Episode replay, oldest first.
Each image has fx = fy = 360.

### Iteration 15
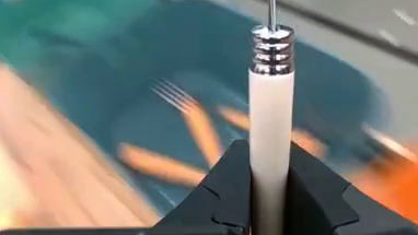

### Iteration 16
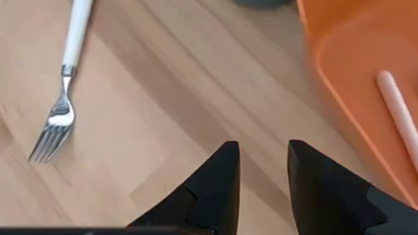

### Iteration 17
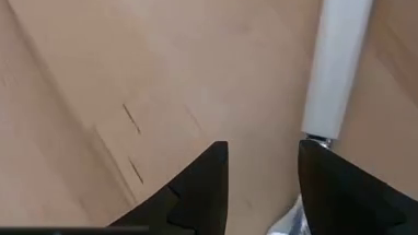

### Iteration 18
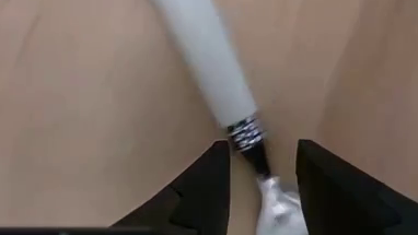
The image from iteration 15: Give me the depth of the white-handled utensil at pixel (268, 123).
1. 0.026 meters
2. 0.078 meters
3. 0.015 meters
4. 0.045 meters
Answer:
2.
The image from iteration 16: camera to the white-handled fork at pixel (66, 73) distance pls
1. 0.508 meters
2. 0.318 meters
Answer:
2.
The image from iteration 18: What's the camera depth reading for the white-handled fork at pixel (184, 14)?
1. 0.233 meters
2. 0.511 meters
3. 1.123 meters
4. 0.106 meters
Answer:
4.
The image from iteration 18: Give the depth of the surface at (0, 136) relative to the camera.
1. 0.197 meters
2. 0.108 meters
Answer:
2.
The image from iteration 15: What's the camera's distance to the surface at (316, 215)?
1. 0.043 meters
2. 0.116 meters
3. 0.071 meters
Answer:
3.
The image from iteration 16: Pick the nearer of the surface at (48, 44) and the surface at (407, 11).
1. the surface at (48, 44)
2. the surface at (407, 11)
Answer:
2.
